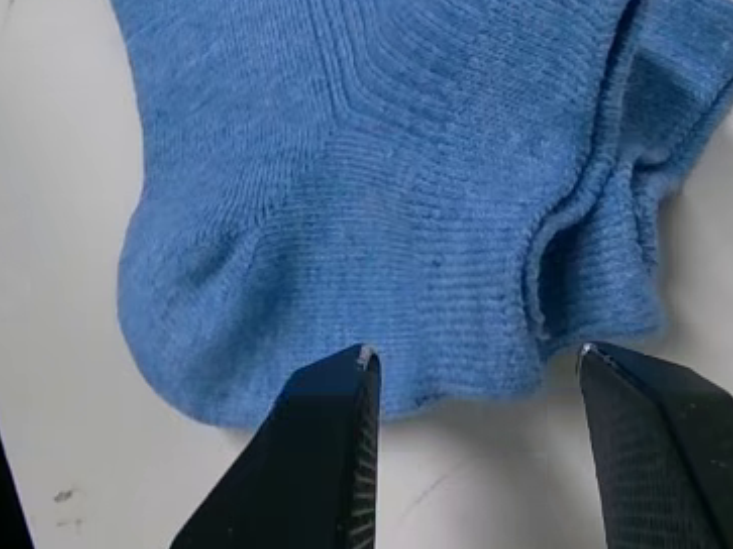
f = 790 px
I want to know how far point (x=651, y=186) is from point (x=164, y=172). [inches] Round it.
About 4 inches

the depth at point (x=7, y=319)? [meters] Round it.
About 0.17 meters

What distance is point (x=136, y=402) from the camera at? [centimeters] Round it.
About 15 centimeters

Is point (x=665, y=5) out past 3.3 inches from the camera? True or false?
True

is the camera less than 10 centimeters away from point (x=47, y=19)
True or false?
False

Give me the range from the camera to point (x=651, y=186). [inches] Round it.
About 4 inches

